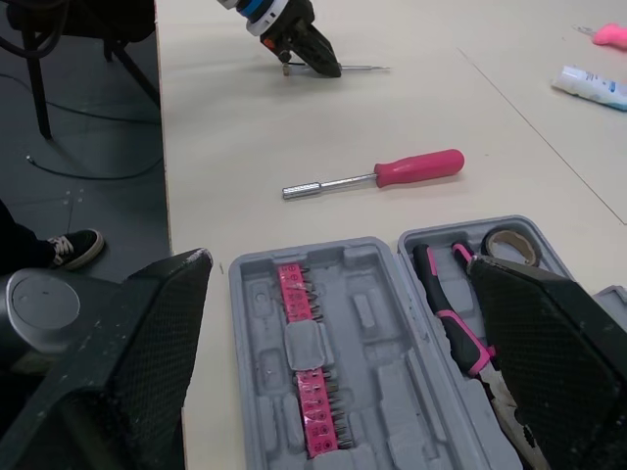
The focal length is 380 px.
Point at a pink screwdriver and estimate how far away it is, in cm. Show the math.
Pixel: (447, 162)
Edge pixels: (282, 194), (464, 159)
Span in the image = sqrt((464 - 282)^2 + (194 - 159)^2) = 185 px
Real span: about 16.9 cm
Distance from the camera = focal length * real span / span in the image = 380 * 16.9 / 185 = 34.7 cm
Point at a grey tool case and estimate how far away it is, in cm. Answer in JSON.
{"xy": [416, 415], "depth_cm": 22.6}
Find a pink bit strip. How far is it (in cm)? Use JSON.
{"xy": [320, 438], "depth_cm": 21.2}
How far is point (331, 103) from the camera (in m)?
0.42
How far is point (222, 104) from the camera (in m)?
0.42
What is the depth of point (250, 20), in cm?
40.8
